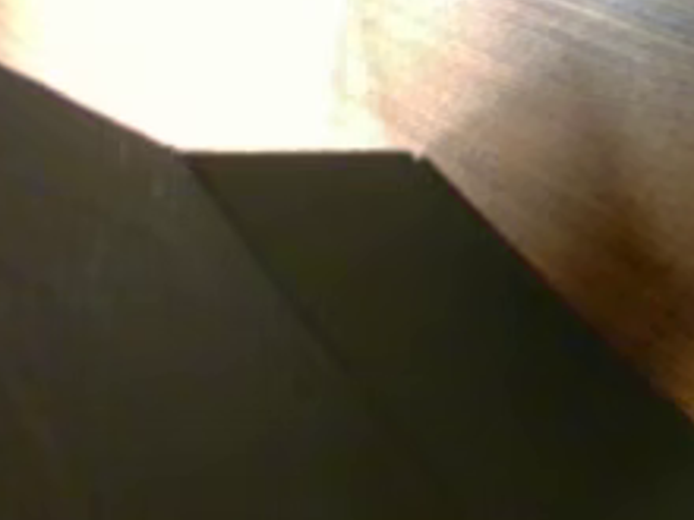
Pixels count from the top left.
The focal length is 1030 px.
point [654, 263] observed depth = 25.2cm.
point [559, 288] depth (from camera) = 28.0cm.
point [1, 14] depth value = 66.8cm.
3D dist point [1, 14] to point [134, 39] = 20.0cm.
camera depth of point [604, 272] = 26.7cm.
